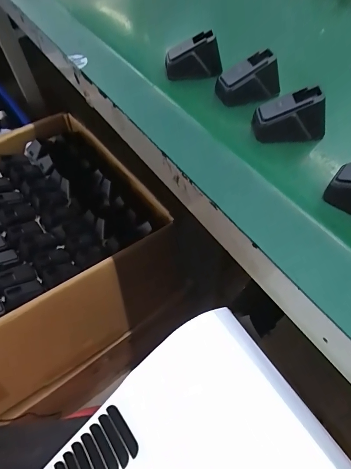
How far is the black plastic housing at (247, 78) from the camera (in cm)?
36.4
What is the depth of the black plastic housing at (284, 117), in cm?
32.3
